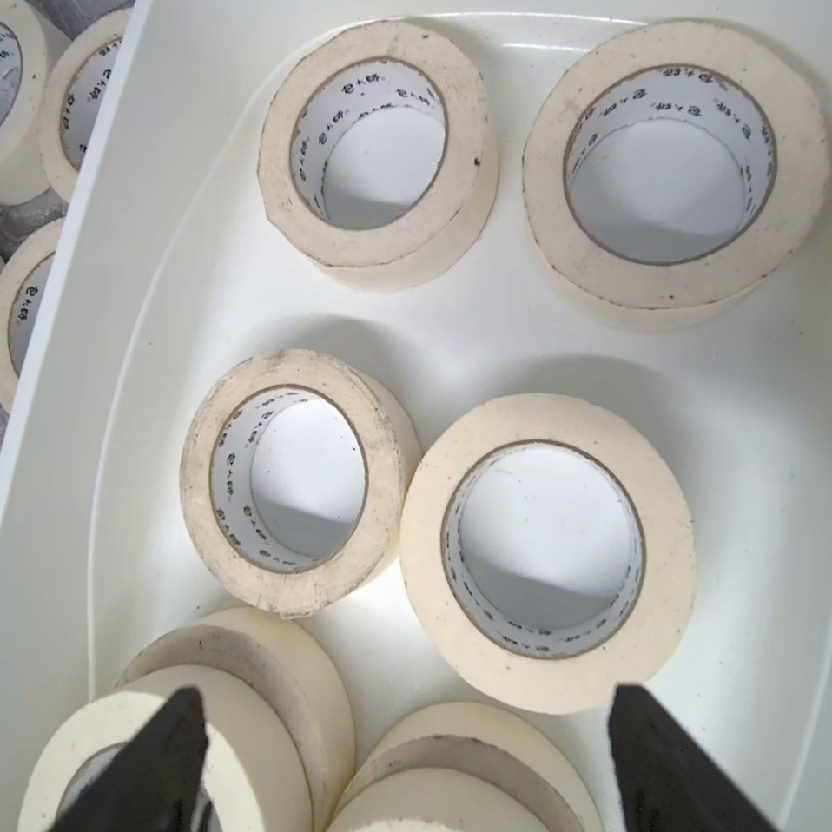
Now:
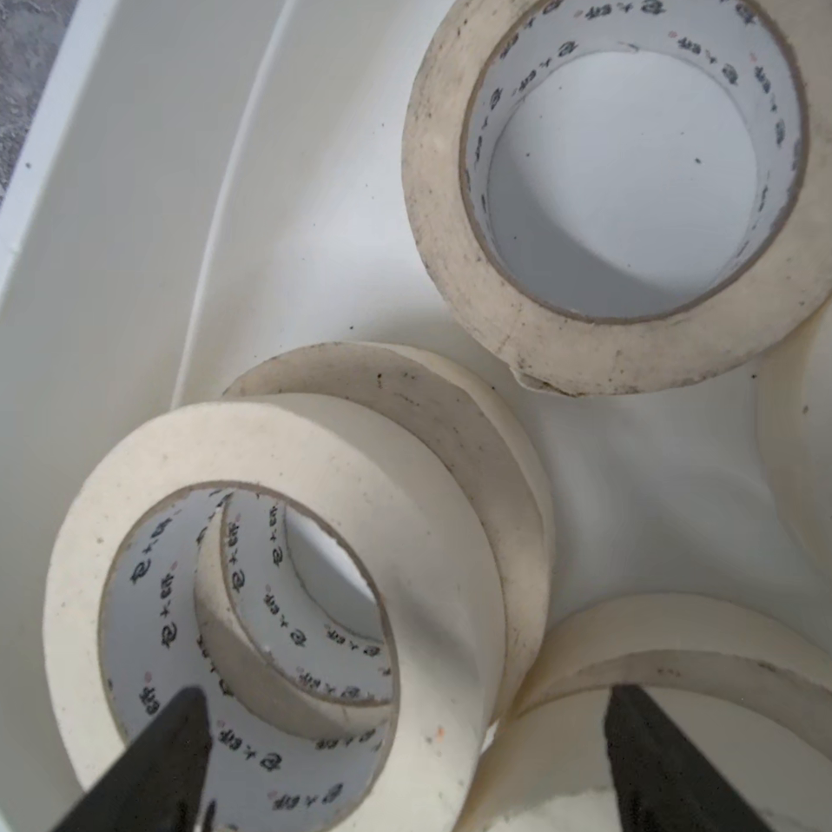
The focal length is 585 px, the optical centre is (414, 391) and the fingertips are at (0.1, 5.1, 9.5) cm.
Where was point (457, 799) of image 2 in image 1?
out of view
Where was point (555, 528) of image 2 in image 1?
[345, 690]
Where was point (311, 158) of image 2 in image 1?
[145, 515]
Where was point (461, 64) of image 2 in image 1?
[200, 456]
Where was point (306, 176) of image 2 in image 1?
[145, 526]
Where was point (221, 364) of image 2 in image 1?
[117, 660]
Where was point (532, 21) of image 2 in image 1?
[230, 425]
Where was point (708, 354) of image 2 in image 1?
[356, 570]
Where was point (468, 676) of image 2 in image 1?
[255, 811]
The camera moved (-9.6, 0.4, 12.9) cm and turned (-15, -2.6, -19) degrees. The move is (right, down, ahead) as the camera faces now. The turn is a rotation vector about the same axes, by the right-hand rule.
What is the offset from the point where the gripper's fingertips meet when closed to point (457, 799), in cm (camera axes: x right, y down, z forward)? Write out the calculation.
Match in image 1: out of view, so can't triangulate
Estimated depth: about 12.3 cm
Right of the camera: about 0.9 cm
Down from the camera: about 8.0 cm
Offset = (right, down, depth) - fingertips = (0.9, 8.0, 12.3) - (0.1, 5.1, 9.5) = (0.8, 2.9, 2.8) cm
Between the fingers? no
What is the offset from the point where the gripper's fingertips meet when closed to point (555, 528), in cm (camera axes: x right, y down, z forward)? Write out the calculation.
Match in image 1: (345, 690)
Lens distortion: small
Corrected for the turn = (345, 690) rotated by (15, 2.6, 19) degrees = (315, 487)
Disparity in x = 315 - 555 = -240 px
Pixels from centre = 315 - 414 = -99 px
Depth = (focal length * move right - pixels from centre * move ahead) / disparity = (585 * (-9.6) - (-99) * 12.9) / (-240) = (-5616 - (-1277.1)) / (-240) = -4338.9 / (-240) = 18.1 cm
Right of the camera: about 4.4 cm
Down from the camera: about 4.0 cm
Offset = (right, down, depth) - fingertips = (4.4, 4.0, 18.1) - (0.1, 5.1, 9.5) = (4.3, -1.1, 8.6) cm
Between the fingers? no
